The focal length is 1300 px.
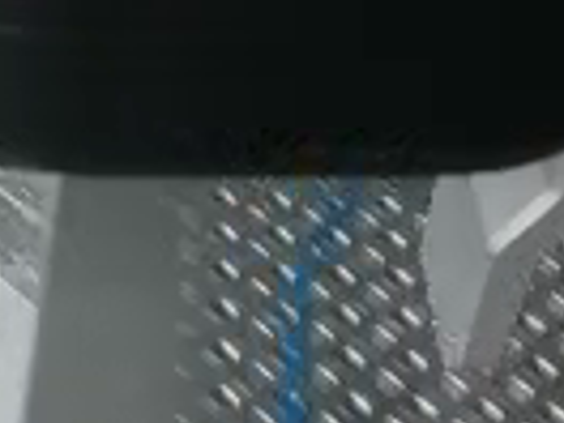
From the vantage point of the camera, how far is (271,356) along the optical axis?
41.7 cm

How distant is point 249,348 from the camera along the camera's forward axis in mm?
420

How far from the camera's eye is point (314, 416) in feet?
1.308

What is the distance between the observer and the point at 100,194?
476 mm

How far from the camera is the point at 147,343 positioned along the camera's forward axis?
417mm

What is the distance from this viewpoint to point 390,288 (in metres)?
0.449

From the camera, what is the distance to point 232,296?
1.440 feet
